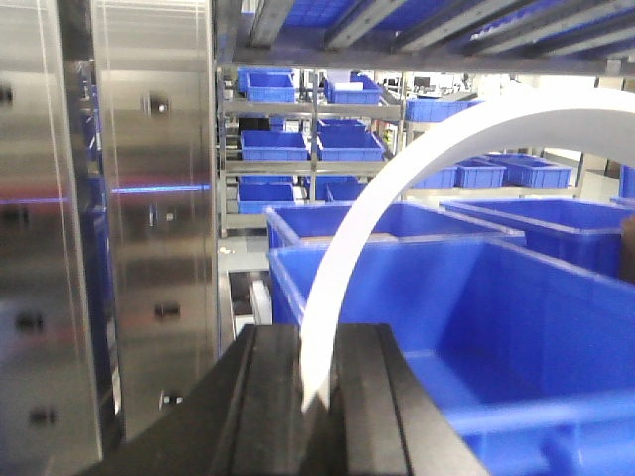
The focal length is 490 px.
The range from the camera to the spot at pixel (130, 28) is 211 mm.
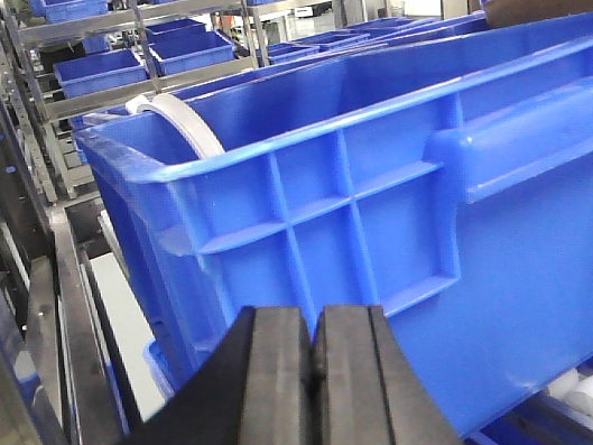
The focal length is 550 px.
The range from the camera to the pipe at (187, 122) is 493 mm.
